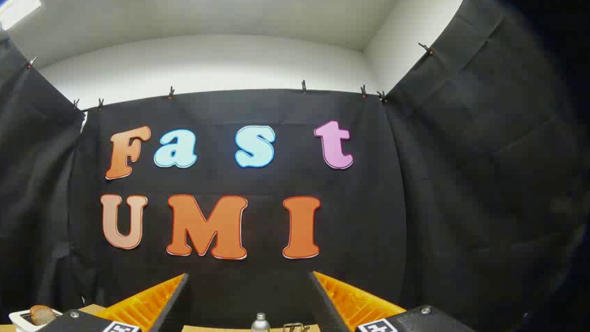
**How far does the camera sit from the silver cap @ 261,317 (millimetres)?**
I'd estimate 530 millimetres.

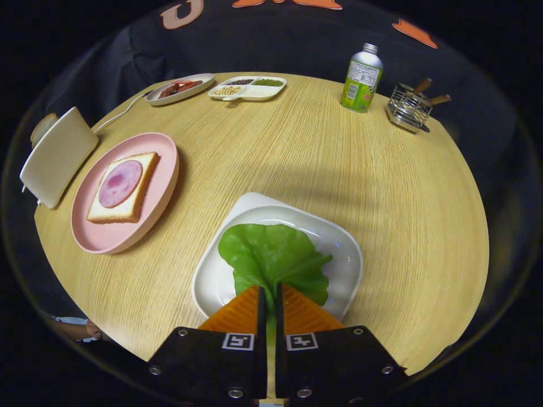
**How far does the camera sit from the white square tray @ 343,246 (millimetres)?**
I'd estimate 164 millimetres.

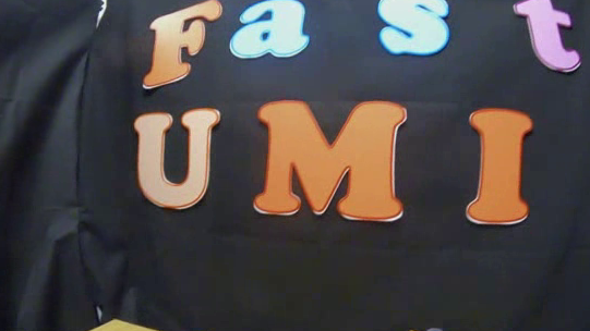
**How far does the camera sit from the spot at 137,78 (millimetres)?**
I'd estimate 1069 millimetres.

